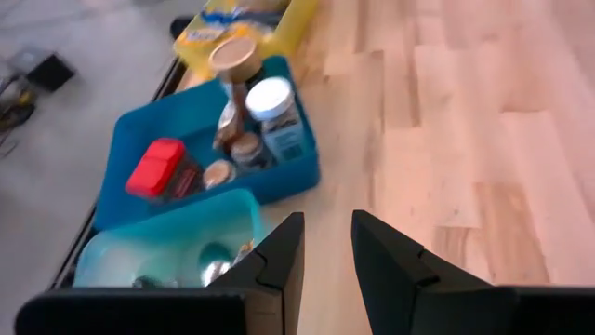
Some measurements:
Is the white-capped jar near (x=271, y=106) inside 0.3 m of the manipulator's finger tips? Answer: Yes
